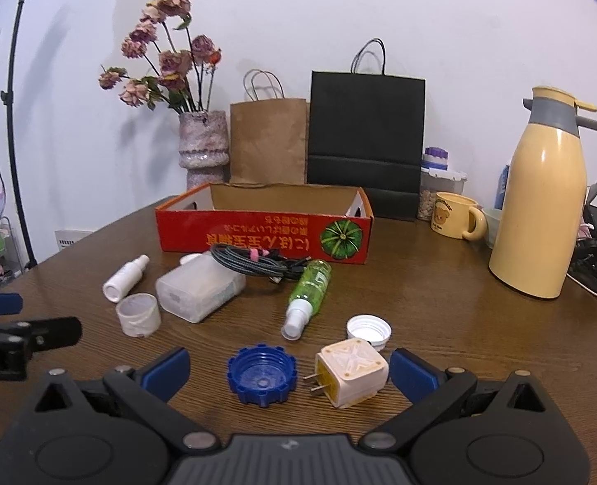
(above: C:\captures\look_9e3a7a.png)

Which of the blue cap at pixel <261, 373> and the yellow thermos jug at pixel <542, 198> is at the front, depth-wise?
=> The blue cap
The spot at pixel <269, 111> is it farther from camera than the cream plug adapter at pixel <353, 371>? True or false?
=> True
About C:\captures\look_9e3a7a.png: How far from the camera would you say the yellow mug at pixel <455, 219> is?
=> ~0.558 m
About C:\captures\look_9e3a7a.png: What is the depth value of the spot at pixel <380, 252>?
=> ~0.484 m
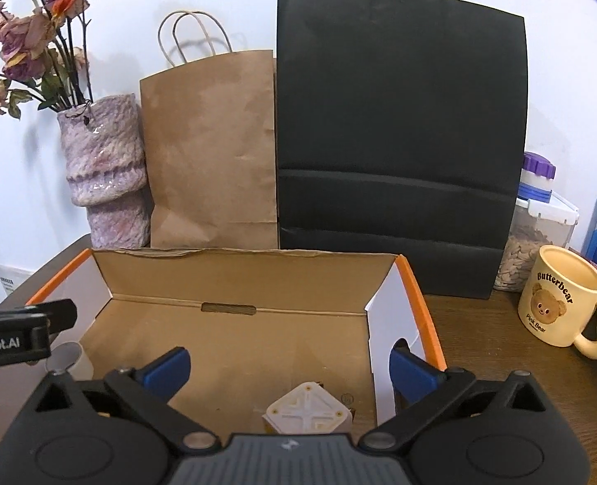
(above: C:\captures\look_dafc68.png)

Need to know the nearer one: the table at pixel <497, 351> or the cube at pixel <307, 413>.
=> The cube
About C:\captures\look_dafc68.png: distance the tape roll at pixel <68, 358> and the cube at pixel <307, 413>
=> ~0.225 m
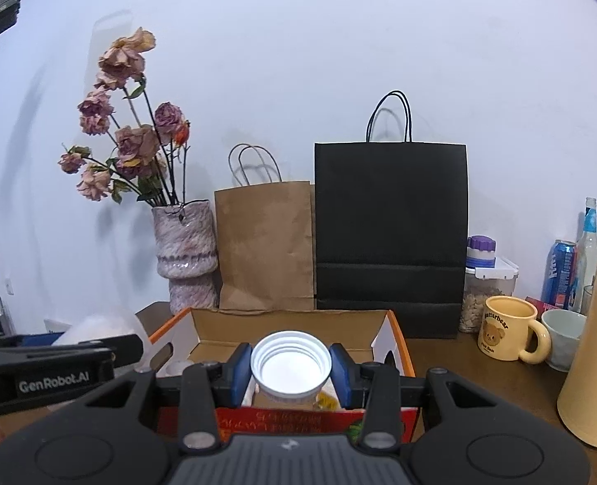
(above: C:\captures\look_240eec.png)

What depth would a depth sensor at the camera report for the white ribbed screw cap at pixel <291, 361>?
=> ~0.131 m
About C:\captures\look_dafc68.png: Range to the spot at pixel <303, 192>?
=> ~0.311 m
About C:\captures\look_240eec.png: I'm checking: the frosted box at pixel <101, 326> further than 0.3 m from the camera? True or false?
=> False
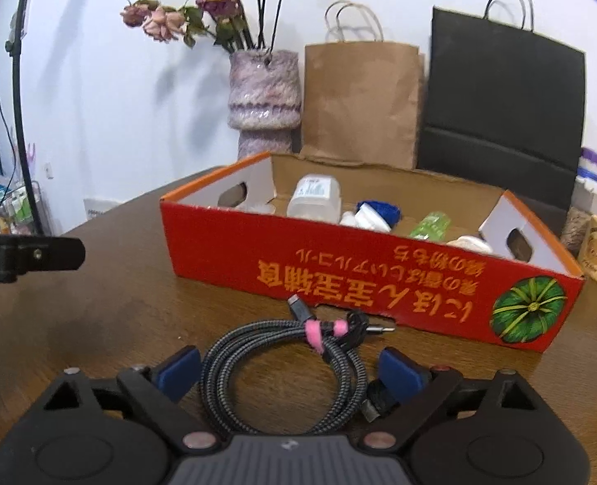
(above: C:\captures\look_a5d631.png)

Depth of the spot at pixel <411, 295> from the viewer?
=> ~0.190 m
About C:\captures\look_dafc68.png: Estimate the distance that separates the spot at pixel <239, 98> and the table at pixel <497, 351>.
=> ~0.386 m
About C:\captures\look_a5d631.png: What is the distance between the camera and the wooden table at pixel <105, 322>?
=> ~0.196 m
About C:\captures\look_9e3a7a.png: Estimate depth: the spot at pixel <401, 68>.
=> ~0.650 m
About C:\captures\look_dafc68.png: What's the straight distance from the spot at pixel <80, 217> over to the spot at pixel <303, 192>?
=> ~0.529 m
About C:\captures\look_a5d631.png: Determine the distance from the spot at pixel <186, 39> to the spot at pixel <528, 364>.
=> ~0.632 m
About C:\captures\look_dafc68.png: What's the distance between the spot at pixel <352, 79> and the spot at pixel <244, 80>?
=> ~0.134 m
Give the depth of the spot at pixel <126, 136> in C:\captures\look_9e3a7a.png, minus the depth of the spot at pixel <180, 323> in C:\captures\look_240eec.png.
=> 0.429 m
